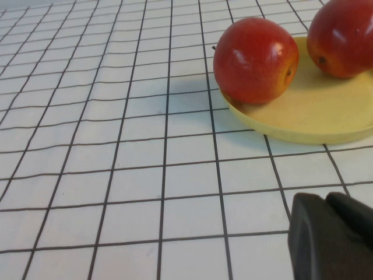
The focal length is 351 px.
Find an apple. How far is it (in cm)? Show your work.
Pixel: (256, 60)
Edge pixels: (231, 97), (277, 25)
Span in the image = √((277 − 231)² + (97 − 25)²) = 85 px
Actual span ≈ 7.9 cm
Distance = focal length × actual span / span in the image = 351 × 7.9 / 85 = 32.6 cm
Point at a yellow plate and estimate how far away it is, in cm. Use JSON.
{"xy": [315, 114], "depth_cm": 34.7}
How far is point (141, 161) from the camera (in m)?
0.331
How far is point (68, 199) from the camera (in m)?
0.308
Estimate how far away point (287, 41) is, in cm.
32.6
